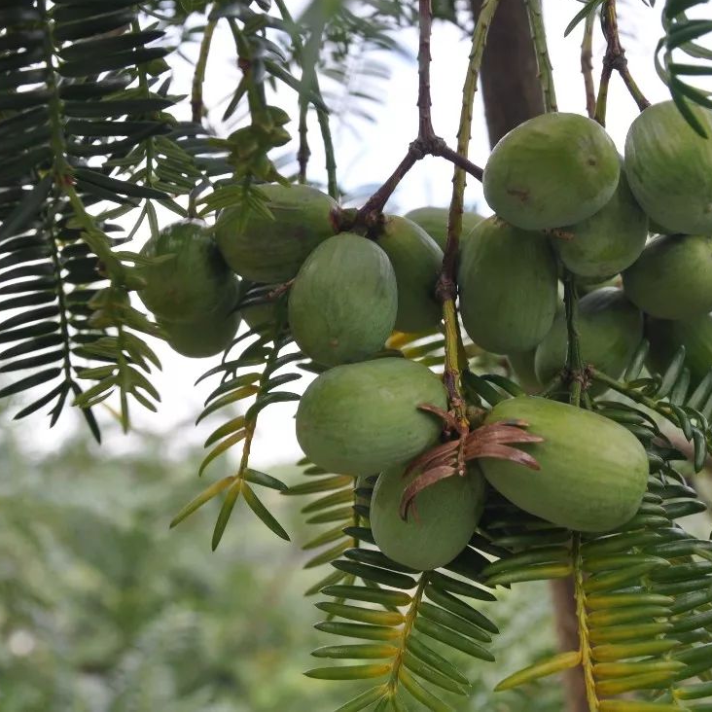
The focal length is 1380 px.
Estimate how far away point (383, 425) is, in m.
0.24
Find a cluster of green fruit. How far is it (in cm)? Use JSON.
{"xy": [518, 298], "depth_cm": 26.9}
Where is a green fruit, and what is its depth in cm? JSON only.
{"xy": [571, 466], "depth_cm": 23.9}
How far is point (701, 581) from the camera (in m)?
0.25
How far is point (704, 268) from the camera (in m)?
0.28
